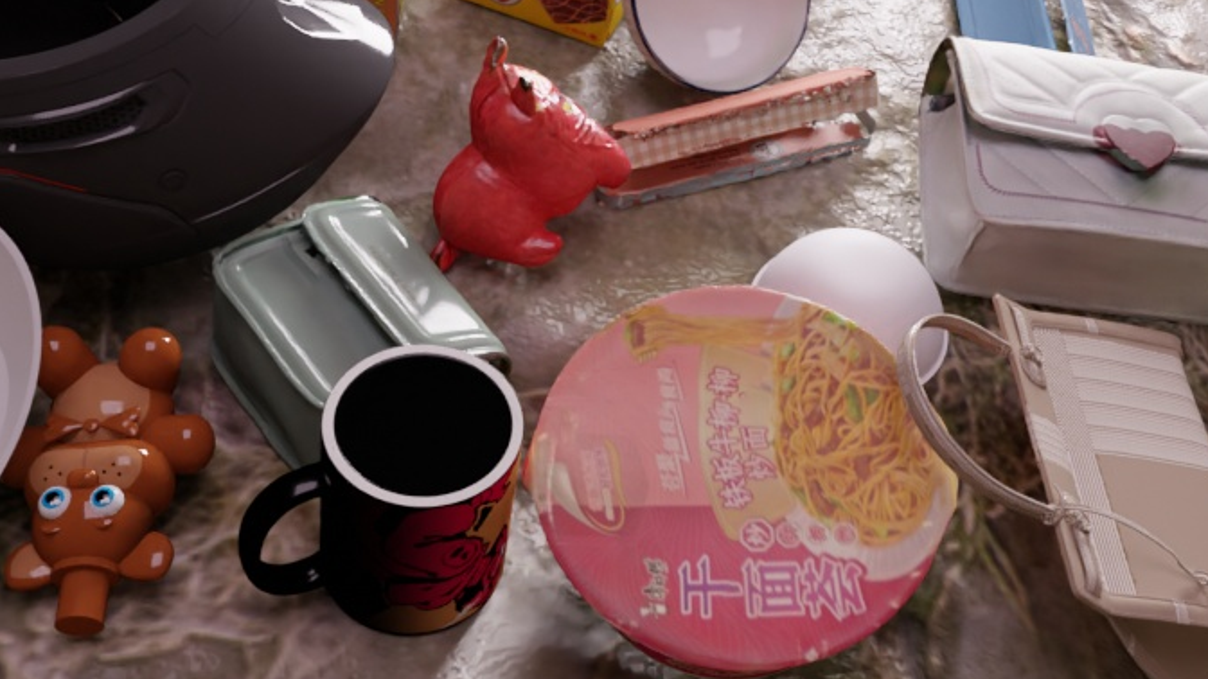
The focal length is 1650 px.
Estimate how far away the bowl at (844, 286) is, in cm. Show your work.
Opposite edges: (768, 260), (945, 358)
Actual size ≈ 10.8 cm
Size in pixels = sqrt((945 - 768)^2 + (358 - 260)^2) = 202 px
Depth = focal length * actual size / size in pixels = 1650 * 10.8 / 202 = 88.2 cm
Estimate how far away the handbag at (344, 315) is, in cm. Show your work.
Opposite edges: (221, 377), (442, 273)
Actual size ≈ 11.6 cm
Size in pixels = sqrt((442 - 221)^2 + (377 - 273)^2) = 244 px
Depth = focal length * actual size / size in pixels = 1650 * 11.6 / 244 = 78.4 cm
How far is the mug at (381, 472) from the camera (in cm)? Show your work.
Opposite edges: (399, 346), (397, 635)
Actual size ≈ 12.3 cm
Size in pixels = sqrt((399 - 397)^2 + (635 - 346)^2) = 289 px
Depth = focal length * actual size / size in pixels = 1650 * 12.3 / 289 = 70.2 cm
